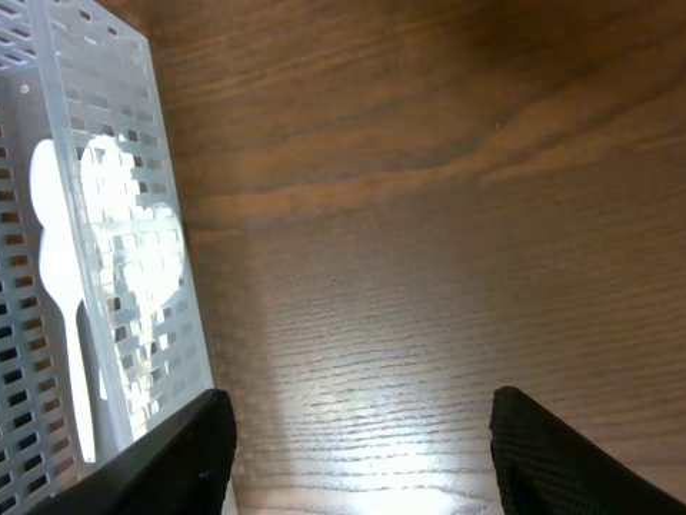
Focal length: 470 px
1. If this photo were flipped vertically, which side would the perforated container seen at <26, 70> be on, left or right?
left
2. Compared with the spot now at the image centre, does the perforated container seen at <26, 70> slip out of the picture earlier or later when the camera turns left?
later
